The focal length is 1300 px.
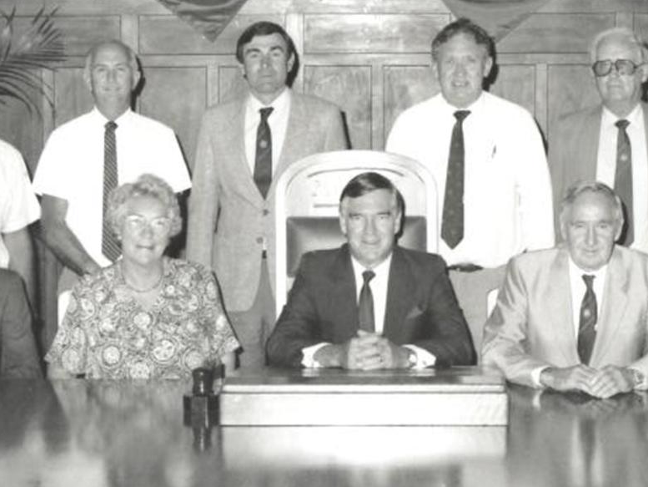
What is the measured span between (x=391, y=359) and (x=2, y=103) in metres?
3.47

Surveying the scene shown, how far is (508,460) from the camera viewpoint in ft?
7.80

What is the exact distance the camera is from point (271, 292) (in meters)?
4.96

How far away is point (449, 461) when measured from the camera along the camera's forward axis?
236 cm

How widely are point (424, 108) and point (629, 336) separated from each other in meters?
1.57

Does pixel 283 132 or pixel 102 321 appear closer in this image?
pixel 102 321

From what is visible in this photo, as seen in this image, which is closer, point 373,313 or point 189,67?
point 373,313

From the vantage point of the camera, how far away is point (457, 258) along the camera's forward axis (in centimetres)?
484

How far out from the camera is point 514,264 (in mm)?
3751

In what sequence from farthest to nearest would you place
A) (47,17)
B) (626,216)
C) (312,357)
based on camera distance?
(47,17)
(626,216)
(312,357)

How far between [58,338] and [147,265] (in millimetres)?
328

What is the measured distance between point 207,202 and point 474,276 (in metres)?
1.07

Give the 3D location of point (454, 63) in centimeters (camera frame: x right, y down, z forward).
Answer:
(49, -68, 485)

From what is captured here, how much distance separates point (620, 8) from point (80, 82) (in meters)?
2.60

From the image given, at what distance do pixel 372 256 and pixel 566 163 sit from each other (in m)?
1.40

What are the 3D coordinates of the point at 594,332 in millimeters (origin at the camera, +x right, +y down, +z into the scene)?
(761, 251, 3627)

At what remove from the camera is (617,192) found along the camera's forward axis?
4874 millimetres

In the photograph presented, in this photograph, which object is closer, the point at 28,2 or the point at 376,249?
the point at 376,249

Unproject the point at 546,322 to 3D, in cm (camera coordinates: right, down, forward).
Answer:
(63, 22, 366)

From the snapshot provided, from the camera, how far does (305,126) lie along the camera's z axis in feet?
16.4

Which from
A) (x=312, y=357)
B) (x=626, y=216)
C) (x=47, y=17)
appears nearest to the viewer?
(x=312, y=357)

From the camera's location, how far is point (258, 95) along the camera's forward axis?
199 inches

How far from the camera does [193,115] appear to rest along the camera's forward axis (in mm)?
6299
